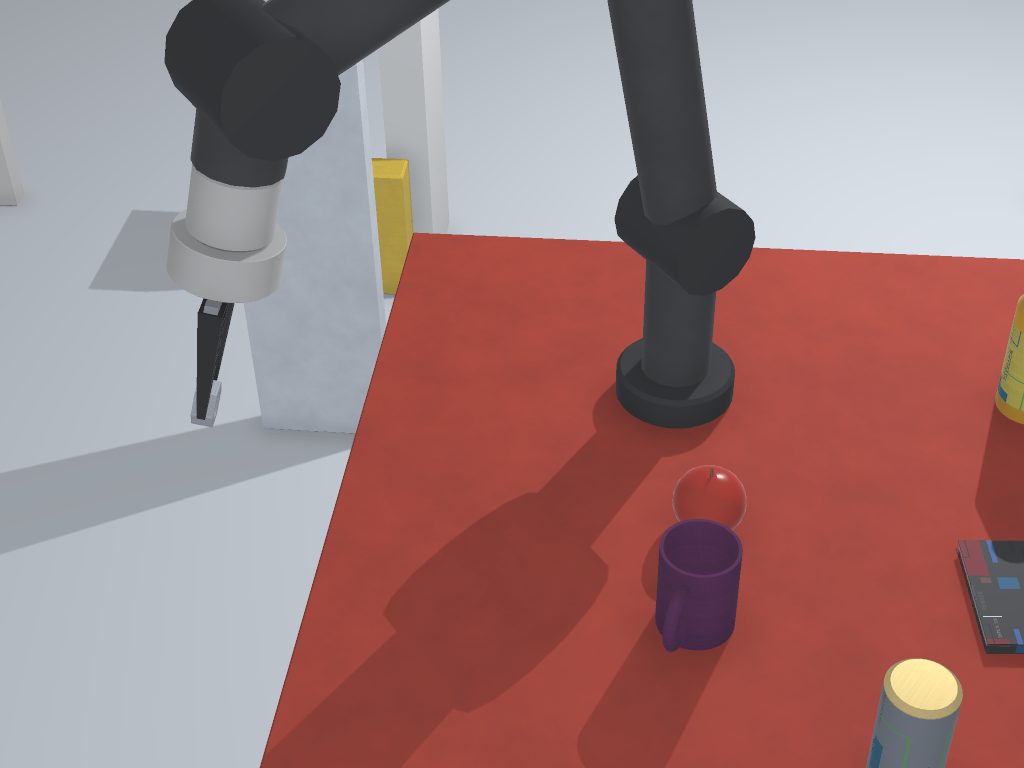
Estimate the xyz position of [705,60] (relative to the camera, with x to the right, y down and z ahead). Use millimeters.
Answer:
(431, -720, 3399)

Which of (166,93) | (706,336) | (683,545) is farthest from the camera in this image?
(166,93)

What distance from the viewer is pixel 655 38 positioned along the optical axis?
1.205 m

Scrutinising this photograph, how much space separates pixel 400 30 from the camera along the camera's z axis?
1.065 meters

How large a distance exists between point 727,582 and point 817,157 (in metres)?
2.005

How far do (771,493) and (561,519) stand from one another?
0.195 m

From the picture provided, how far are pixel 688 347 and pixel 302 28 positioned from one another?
551 mm

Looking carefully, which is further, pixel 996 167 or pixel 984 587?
pixel 996 167

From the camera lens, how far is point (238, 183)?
1052mm

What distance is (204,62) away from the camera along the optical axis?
39.57 inches

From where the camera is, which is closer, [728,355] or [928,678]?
[928,678]

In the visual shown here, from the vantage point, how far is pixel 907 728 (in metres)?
1.039

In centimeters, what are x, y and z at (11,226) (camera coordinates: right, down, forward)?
(-95.7, -30.1, 291.8)

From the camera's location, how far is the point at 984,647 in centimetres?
124.3

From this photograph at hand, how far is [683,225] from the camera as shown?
4.366 feet

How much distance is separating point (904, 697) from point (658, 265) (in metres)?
0.480

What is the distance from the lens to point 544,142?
312.9 cm

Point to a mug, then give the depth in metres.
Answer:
[696,597], 1.209 metres
